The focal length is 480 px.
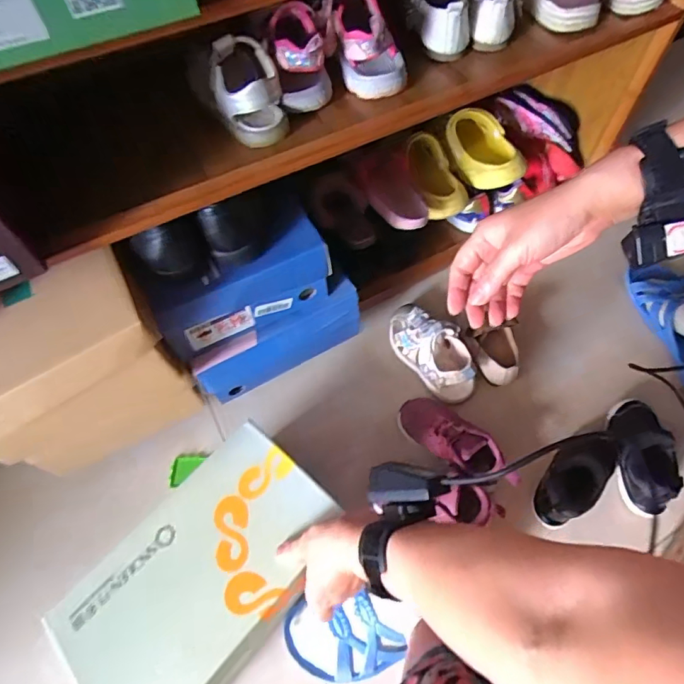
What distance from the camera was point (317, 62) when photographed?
1.581 ft

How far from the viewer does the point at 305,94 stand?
513 millimetres

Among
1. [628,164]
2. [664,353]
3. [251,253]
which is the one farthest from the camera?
[664,353]

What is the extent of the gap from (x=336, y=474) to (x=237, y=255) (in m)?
0.353

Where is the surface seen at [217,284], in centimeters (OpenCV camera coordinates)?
(-14.0, -6.6, 54.1)

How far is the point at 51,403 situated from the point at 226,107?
34.7 centimetres

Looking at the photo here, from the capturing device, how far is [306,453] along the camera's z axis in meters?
0.719

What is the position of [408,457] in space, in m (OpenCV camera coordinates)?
(0.099, 0.168, 0.711)

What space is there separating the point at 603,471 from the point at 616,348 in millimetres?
240

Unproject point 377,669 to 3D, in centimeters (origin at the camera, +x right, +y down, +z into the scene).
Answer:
(4.3, 37.9, 58.0)

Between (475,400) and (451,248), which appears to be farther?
(451,248)

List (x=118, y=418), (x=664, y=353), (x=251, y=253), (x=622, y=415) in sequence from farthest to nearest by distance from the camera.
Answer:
1. (x=664, y=353)
2. (x=622, y=415)
3. (x=118, y=418)
4. (x=251, y=253)

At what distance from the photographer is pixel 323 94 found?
1.691ft

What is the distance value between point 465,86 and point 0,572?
918 mm

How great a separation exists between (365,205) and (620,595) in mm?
633

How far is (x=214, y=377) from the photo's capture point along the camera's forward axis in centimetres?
63.5

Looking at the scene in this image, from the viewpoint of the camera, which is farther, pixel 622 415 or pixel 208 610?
pixel 622 415

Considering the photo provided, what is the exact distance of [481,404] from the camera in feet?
2.405

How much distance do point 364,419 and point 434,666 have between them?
383mm

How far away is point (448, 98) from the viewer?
0.526m

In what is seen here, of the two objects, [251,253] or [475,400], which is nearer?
[251,253]

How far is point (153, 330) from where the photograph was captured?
49.2 centimetres

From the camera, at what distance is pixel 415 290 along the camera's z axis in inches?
33.55
